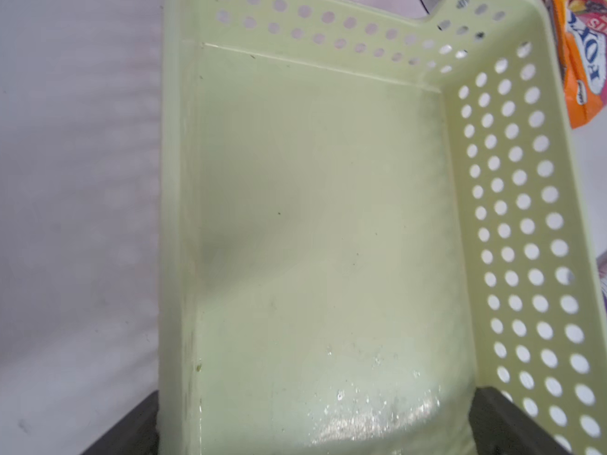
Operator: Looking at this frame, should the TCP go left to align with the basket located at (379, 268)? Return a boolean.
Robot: False
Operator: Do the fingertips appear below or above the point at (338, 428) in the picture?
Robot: Above
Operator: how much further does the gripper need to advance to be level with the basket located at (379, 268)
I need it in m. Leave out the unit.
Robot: 0.107
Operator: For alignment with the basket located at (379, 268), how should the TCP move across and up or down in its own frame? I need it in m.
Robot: right 0.050, down 0.034
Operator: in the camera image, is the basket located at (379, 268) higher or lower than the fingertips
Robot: Higher
